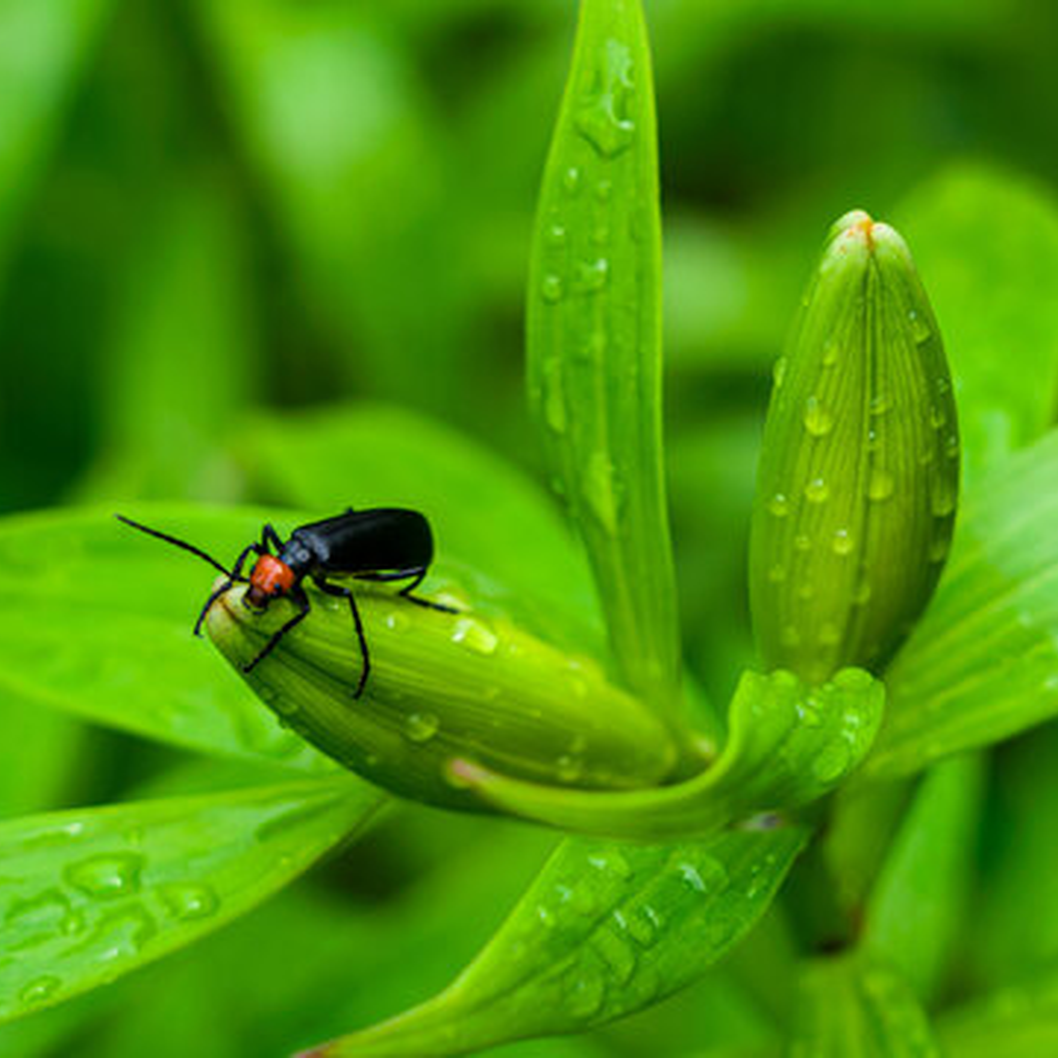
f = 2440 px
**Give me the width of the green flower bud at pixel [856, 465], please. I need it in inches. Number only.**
0.4

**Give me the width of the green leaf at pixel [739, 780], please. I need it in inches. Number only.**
0.3

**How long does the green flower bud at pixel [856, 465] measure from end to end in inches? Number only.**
1.0

